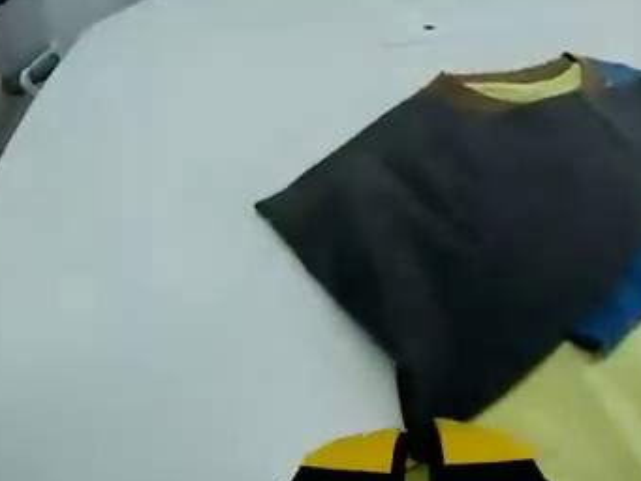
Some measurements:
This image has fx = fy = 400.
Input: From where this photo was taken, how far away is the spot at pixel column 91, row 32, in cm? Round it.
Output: 63
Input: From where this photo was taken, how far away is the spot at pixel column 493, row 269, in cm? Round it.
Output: 15
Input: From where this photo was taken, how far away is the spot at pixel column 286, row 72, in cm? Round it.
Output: 29
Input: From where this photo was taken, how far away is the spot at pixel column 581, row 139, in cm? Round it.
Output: 18
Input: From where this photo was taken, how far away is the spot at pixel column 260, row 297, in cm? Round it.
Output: 17
